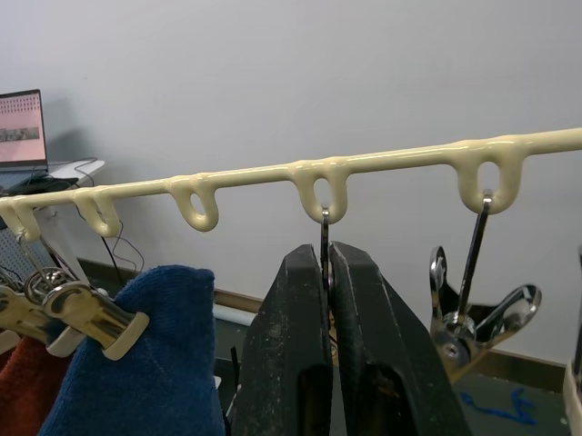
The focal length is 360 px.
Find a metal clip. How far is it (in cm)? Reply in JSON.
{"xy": [74, 303], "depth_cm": 12.8}
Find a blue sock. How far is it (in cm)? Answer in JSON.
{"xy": [158, 391], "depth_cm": 15.3}
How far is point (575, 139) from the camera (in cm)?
9.1
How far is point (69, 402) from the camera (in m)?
0.132
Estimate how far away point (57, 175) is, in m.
0.955
